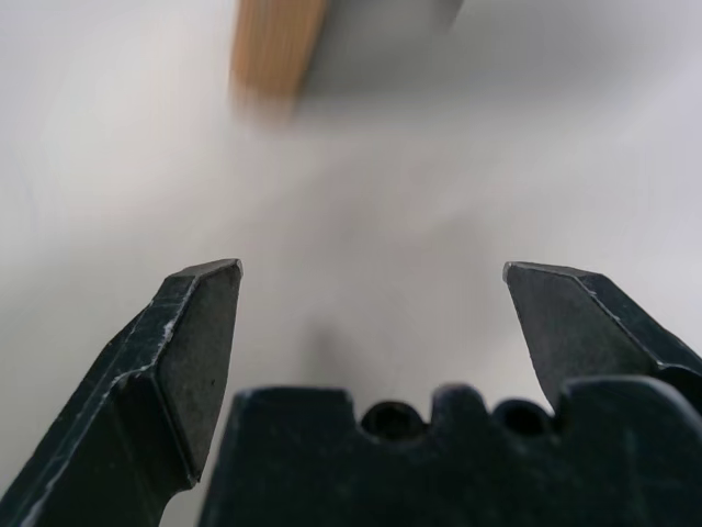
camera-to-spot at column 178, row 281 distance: 7.6 cm
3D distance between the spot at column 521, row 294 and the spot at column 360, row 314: 5.3 cm
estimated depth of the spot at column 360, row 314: 13.6 cm
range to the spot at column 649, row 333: 6.3 cm
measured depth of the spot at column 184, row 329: 6.7 cm
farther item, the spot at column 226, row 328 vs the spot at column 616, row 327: the spot at column 226, row 328
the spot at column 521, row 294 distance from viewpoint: 9.7 cm
